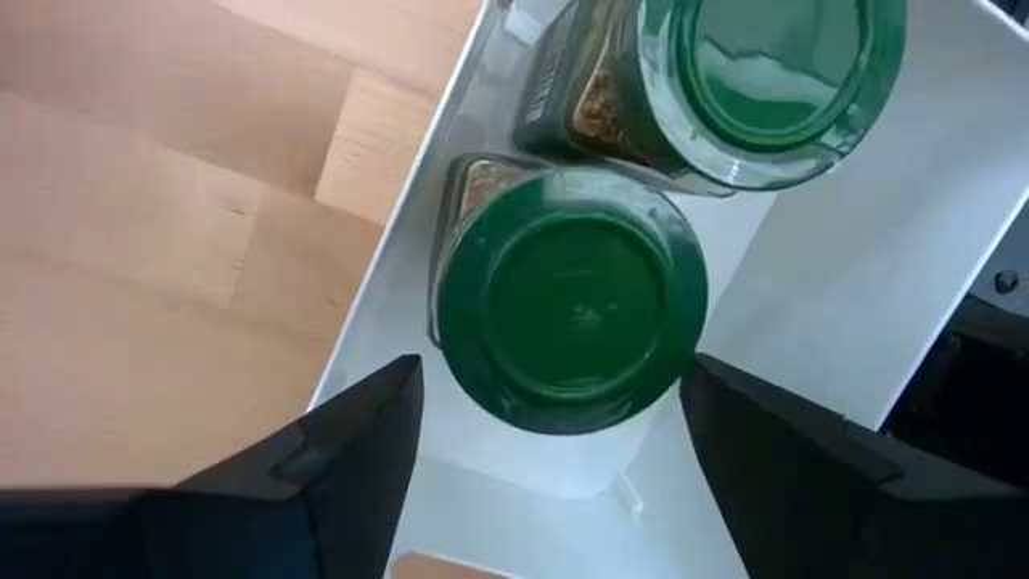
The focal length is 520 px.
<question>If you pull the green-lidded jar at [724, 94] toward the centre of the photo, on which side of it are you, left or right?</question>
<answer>left</answer>
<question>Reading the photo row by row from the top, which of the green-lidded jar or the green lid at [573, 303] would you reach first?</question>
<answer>the green-lidded jar</answer>
